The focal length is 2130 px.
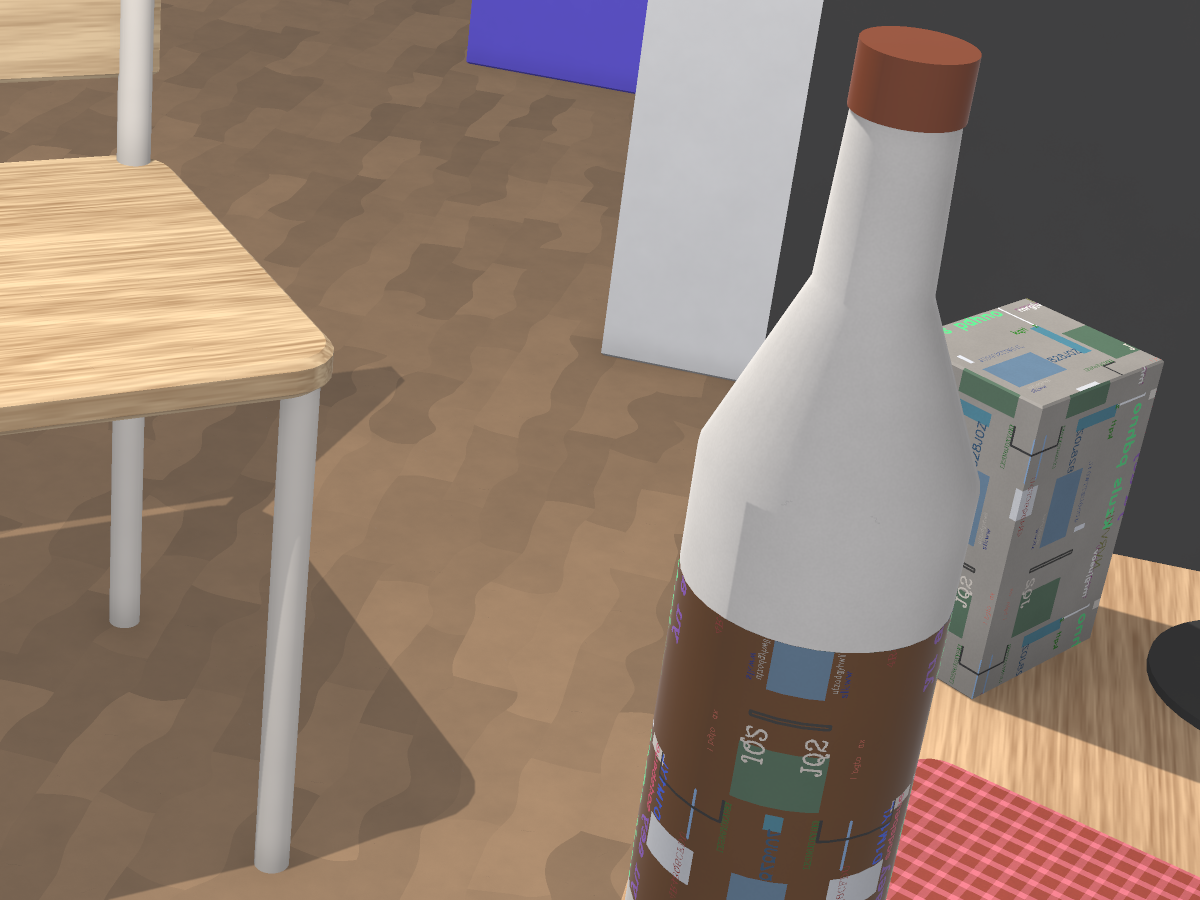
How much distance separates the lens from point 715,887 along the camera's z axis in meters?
0.59

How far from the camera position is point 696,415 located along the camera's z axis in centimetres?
253.7

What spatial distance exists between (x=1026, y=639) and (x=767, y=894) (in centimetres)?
27.1

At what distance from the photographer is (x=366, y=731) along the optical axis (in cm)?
189.4

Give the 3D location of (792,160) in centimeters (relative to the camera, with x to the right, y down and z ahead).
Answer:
(22.6, -34.0, 249.2)

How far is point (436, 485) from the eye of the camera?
2.31m

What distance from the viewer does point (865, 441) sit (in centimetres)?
53.3

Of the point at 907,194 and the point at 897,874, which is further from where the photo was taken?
the point at 897,874

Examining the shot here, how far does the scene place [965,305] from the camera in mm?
955

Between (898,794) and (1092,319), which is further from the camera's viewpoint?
(1092,319)

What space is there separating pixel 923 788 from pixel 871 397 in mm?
269

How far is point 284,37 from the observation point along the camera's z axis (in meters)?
3.64

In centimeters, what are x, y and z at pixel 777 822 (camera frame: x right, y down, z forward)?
(4.8, 10.1, 57.6)

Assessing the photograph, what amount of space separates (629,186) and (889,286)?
6.693 feet

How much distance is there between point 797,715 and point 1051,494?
0.861 ft

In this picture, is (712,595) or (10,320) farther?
(10,320)

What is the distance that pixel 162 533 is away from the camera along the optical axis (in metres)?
2.15

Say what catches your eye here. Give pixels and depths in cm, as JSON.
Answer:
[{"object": "box", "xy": [1040, 483], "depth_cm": 78.0}]
